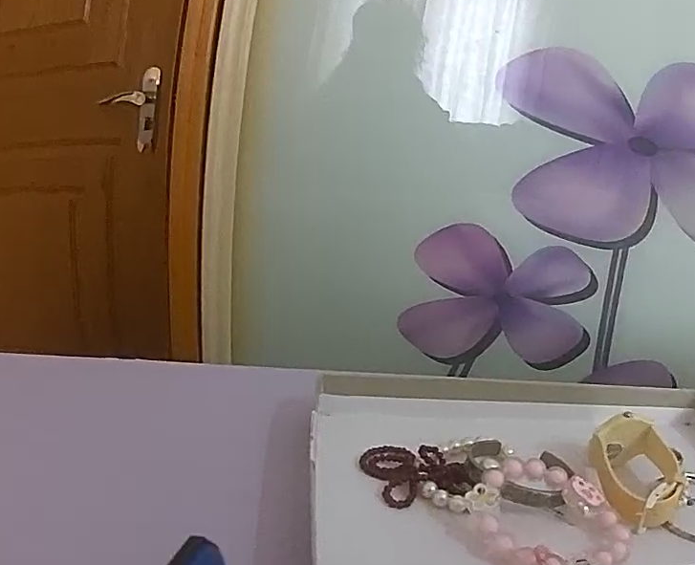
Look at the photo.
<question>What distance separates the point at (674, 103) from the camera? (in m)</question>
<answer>0.748</answer>
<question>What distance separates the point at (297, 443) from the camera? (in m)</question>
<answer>0.381</answer>
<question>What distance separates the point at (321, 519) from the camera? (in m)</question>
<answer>0.294</answer>
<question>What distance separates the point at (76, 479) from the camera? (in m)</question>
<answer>0.325</answer>
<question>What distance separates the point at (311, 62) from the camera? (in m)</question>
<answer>0.721</answer>
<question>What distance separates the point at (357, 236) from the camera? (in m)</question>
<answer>0.809</answer>
